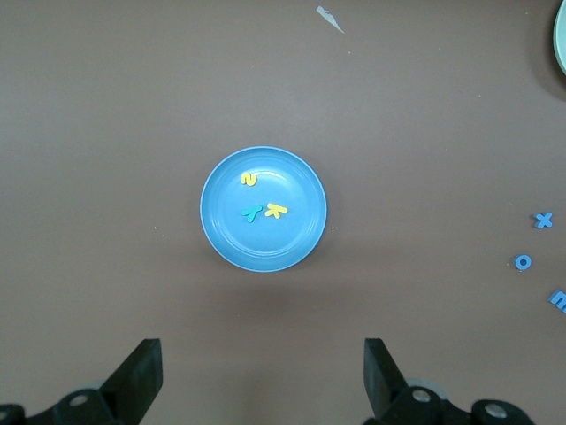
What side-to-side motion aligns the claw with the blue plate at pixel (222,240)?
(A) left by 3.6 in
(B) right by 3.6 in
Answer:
A
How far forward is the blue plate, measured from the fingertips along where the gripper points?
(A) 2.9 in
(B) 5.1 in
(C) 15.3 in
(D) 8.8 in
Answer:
C
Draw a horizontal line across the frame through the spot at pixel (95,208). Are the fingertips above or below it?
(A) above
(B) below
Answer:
B
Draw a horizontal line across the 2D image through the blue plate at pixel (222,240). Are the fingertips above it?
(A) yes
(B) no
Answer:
B
